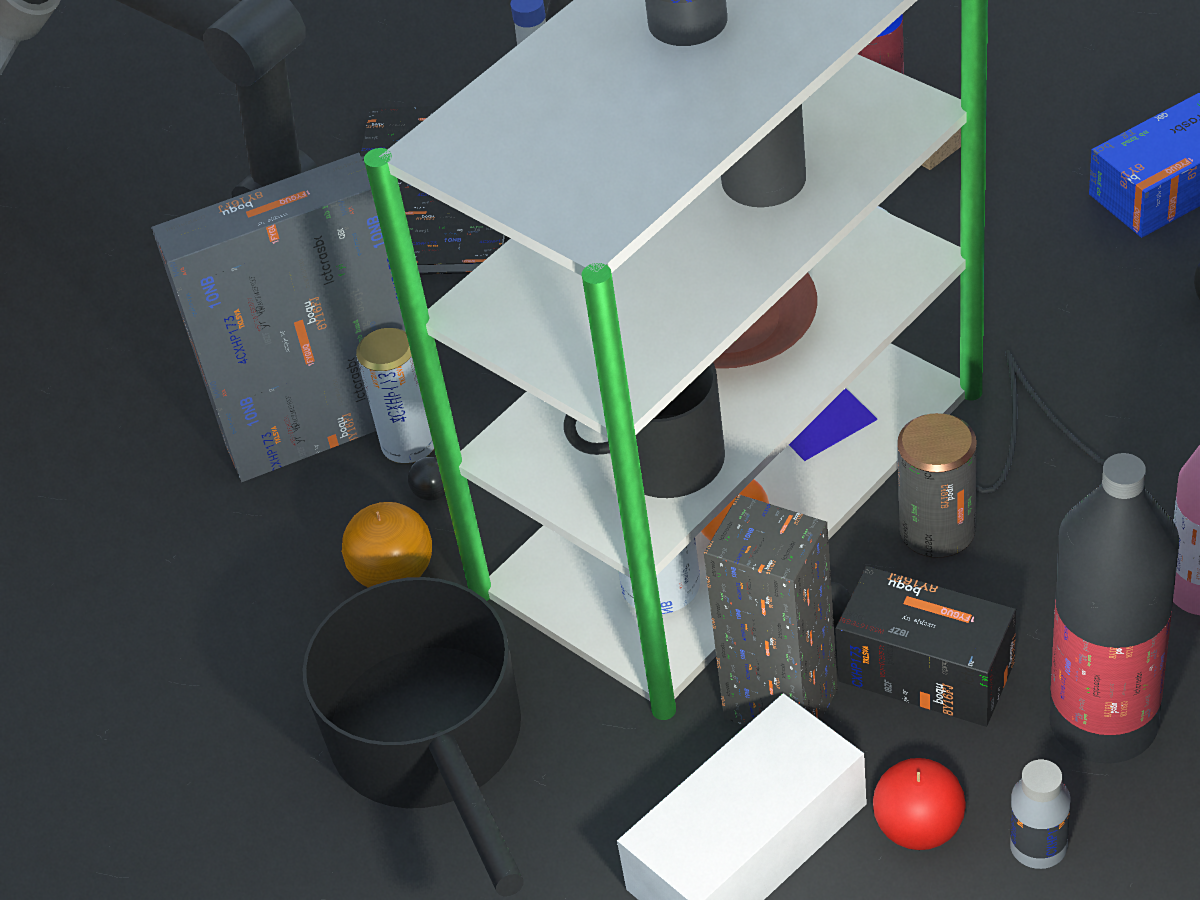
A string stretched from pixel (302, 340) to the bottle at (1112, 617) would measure 0.77 m.
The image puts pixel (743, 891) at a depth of 1.84 m.
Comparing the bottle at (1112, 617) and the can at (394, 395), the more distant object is the can.
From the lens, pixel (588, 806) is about 1.95 m away.
